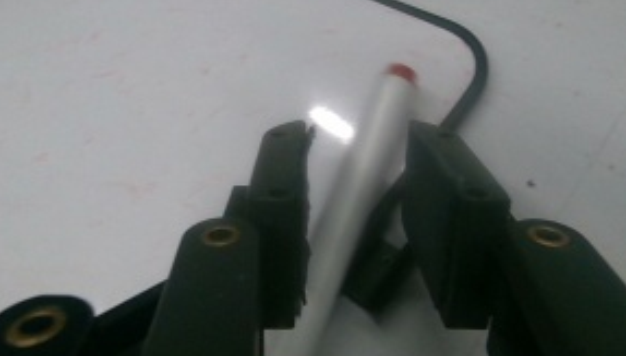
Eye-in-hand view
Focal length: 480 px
**does the point at column 328, row 319 sit further than 20 cm away from the lens
Return a boolean.**
false

**Distance, the glossy black-rimmed whiteboard paddle seen at column 127, row 84 to the point at column 374, row 221? In cm, please.**
Roughly 9.9 cm in a straight line.

**I'd like the distance from the camera to the glossy black-rimmed whiteboard paddle seen at column 127, row 84. In cm, please.**
Looks like 15.7 cm.

**Depth comparison between the point at column 186, row 129 and the point at column 16, row 73: which is farther?**
That's the point at column 16, row 73.

**Who's farther from the camera here, the point at column 443, row 138 or the point at column 116, row 103?**
I think the point at column 116, row 103.

**Please estimate how far the point at column 16, row 73 lies from the point at column 186, row 129. In cm, please.**
Around 8.0 cm.

**How far away does the point at column 289, row 108 sit from the point where this was shot? In cm, please.**
I'd say 13.8 cm.

**From this vantage point, how far off is the point at column 374, row 221? In cm, please.**
I'd say 10.8 cm.

